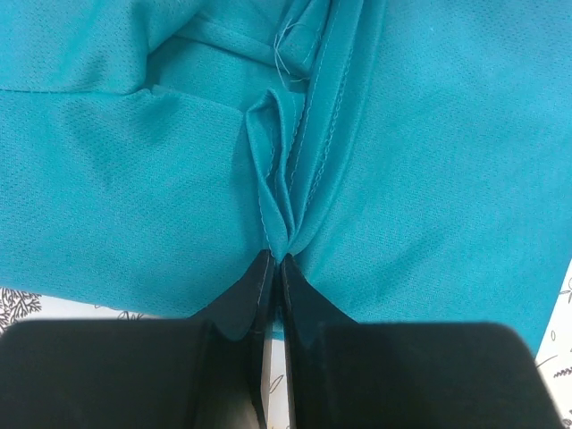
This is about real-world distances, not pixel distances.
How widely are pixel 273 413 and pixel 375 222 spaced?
9.6 cm

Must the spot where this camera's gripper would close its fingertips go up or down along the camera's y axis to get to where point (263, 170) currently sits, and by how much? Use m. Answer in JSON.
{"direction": "up", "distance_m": 0.037}

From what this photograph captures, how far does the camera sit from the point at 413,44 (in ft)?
0.476

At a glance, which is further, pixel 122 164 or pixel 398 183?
pixel 398 183

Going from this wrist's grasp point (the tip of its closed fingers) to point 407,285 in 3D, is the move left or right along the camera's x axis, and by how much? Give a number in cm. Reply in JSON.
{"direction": "right", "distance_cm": 5.8}

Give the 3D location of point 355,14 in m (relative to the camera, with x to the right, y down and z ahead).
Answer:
(0.030, -0.079, 0.135)

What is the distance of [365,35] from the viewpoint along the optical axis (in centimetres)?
14.0

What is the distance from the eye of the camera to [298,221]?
0.139 m

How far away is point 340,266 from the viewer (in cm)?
14.6

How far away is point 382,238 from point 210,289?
7.5 cm

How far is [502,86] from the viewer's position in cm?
15.3

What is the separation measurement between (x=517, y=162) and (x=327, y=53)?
3.97 inches

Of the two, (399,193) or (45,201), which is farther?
(399,193)

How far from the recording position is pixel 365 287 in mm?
149

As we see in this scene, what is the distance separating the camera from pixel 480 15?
14.8 centimetres

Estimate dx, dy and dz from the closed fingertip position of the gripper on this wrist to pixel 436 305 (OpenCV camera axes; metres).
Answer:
(0.072, 0.021, 0.007)

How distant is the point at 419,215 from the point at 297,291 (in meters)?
0.080

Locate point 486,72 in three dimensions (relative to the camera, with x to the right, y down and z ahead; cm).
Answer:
(9.1, -6.3, 15.2)

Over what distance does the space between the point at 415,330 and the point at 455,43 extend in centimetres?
15.6

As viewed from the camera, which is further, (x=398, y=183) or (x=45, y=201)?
(x=398, y=183)

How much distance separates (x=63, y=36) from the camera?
118 millimetres

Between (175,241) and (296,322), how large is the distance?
0.076m

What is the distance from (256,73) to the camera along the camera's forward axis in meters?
0.140

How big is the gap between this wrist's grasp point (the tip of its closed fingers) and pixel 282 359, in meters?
0.043

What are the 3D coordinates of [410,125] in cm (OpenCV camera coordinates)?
(5.7, -4.0, 15.0)
